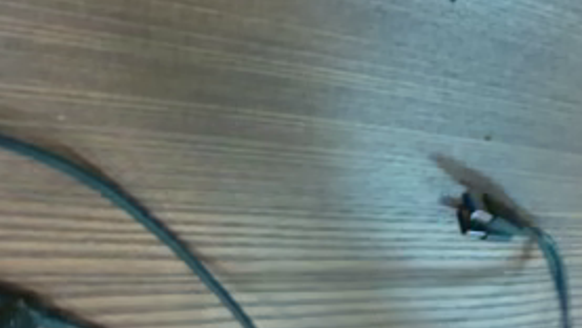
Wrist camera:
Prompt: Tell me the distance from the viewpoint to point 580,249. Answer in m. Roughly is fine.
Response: About 0.36 m

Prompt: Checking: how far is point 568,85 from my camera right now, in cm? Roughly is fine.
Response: About 28 cm

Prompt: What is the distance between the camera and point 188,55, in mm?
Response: About 220 mm

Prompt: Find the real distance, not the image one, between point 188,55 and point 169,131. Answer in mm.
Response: About 29 mm

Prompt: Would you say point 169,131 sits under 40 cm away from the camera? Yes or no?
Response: Yes

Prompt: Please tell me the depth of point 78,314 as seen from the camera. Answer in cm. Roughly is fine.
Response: About 27 cm

